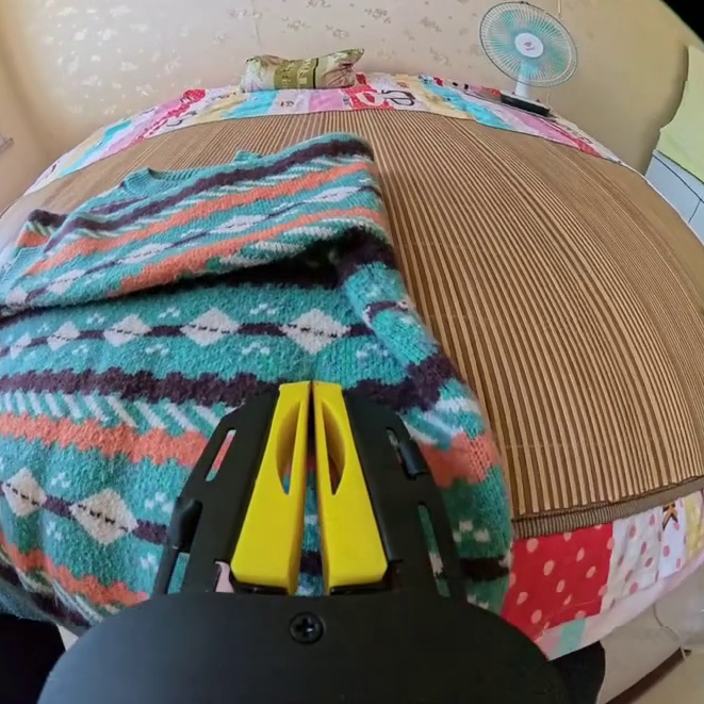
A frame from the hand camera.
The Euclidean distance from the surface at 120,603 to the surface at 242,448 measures 146 mm.
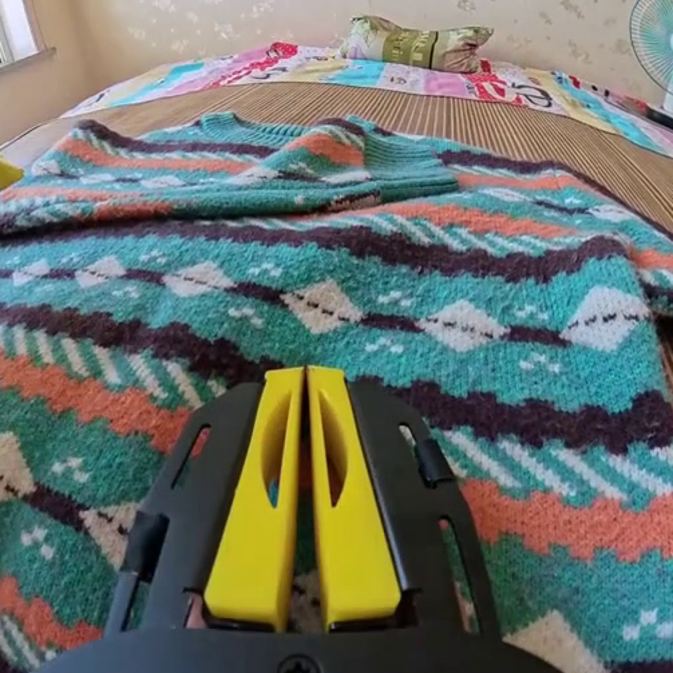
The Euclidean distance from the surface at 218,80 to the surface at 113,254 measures 1015 mm.
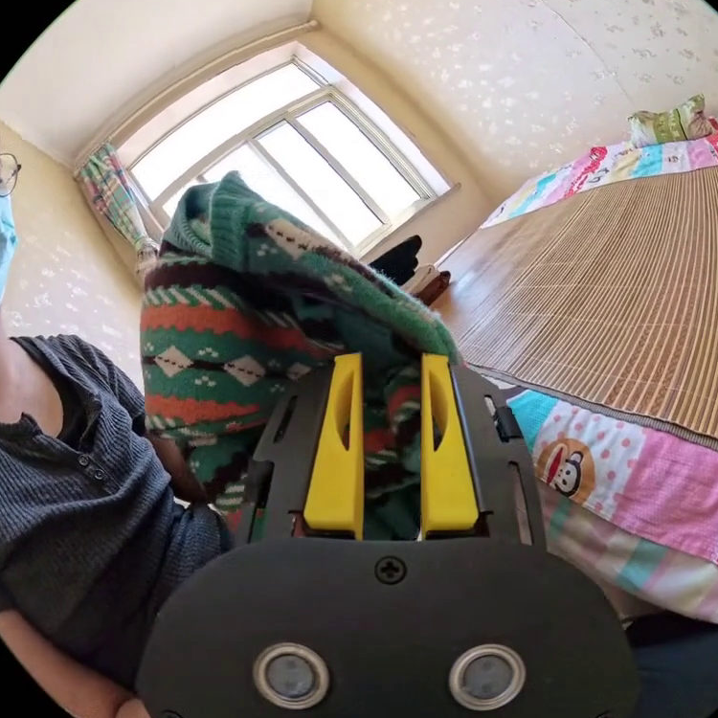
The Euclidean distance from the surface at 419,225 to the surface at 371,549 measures 2364 mm.
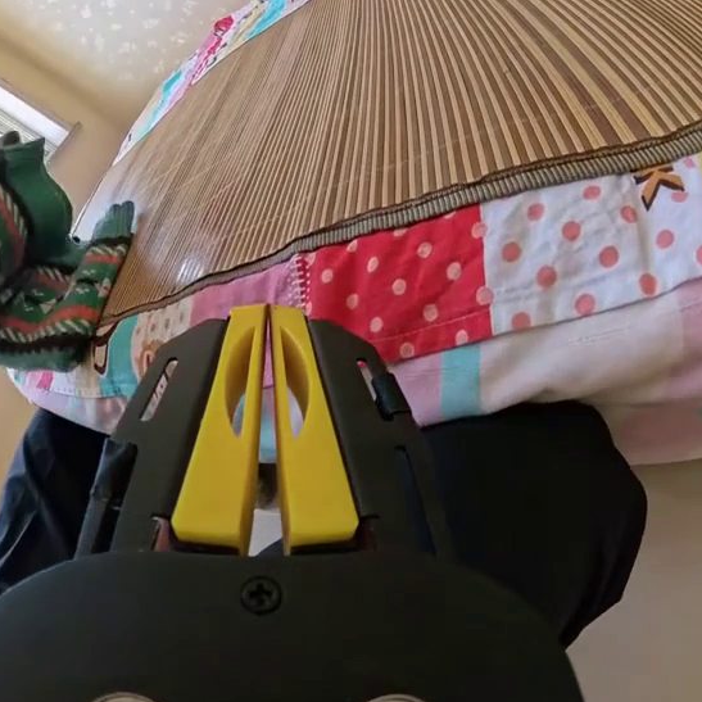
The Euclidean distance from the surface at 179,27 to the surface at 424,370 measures 2171 mm.
